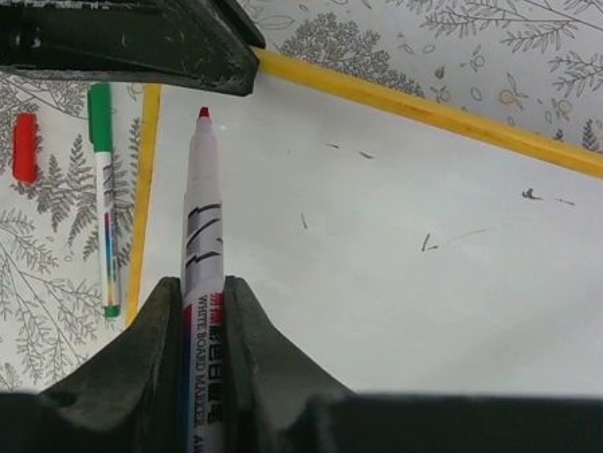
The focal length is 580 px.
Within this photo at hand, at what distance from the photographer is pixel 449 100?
0.36m

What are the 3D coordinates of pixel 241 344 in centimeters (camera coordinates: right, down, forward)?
(-1.1, 2.0, 9.9)

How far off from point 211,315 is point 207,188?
3.8cm

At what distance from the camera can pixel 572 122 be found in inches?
14.49

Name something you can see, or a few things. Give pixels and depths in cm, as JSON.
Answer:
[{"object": "board", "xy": [462, 280], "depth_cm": 23.7}, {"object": "red-tipped whiteboard marker", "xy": [200, 213], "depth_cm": 14.3}]

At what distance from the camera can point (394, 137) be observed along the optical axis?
193 mm

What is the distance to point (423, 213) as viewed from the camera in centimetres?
21.5

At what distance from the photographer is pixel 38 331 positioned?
34.2 centimetres

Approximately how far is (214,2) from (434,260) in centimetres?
12.6

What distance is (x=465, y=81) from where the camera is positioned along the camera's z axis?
361 millimetres

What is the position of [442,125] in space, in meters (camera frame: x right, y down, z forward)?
(0.042, -0.031, 0.186)

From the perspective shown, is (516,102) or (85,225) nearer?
(85,225)

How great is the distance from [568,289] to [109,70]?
18.0 cm

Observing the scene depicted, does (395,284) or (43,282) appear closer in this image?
(395,284)

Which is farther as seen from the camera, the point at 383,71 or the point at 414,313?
the point at 383,71

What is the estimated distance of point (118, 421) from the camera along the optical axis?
57 mm

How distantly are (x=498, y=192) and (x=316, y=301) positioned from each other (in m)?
0.10

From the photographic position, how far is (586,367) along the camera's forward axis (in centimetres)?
26.1
